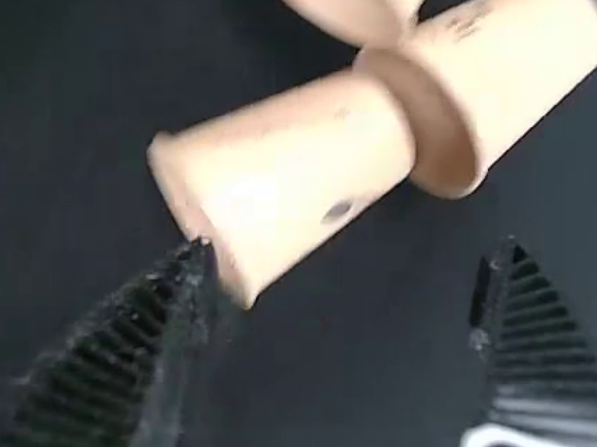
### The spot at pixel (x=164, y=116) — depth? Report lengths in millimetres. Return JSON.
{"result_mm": 261}

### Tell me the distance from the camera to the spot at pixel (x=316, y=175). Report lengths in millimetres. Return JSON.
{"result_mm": 228}

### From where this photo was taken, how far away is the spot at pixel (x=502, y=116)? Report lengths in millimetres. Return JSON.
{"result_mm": 236}

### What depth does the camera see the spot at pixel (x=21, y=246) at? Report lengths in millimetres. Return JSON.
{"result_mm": 259}

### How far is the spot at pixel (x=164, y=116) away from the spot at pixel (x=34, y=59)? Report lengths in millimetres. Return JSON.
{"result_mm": 55}

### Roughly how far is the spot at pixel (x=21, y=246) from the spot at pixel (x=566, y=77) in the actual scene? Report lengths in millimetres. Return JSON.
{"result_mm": 232}

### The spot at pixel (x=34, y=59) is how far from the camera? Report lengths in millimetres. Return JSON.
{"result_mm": 231}

